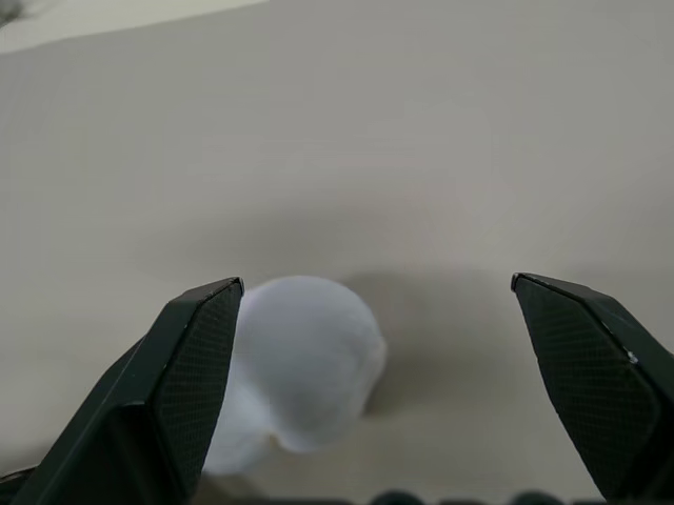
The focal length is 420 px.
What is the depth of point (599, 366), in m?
0.070
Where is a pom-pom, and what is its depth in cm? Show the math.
Location: (299, 363)
Edge pixels: (286, 449), (325, 279)
Span in pixels = √((325 − 286)² + (449 − 279)²) = 174 px
Physical span ≈ 4.6 cm
Depth = focal length × physical span ÷ span in pixels = 420 × 4.6 ÷ 174 = 11.1 cm
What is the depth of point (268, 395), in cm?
10.4
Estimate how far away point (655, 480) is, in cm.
6.1
